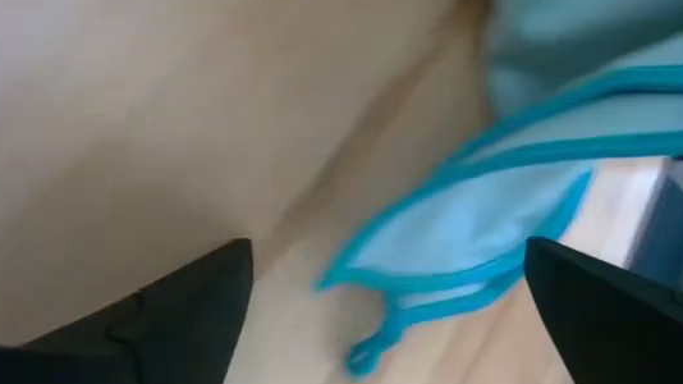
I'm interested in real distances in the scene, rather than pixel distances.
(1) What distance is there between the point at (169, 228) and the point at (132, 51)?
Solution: About 4.0 centimetres apart.
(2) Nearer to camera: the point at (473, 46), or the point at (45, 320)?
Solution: That would be the point at (45, 320).
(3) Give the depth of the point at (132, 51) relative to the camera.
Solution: Estimated at 9.1 centimetres.
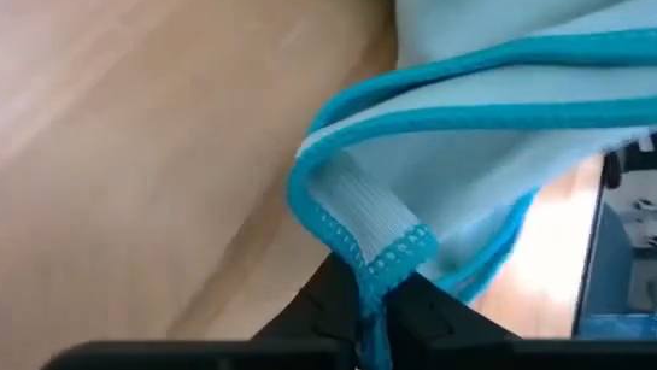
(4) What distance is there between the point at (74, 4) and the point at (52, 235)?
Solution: About 5.0 centimetres apart.
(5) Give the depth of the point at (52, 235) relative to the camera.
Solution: Estimated at 7.8 centimetres.
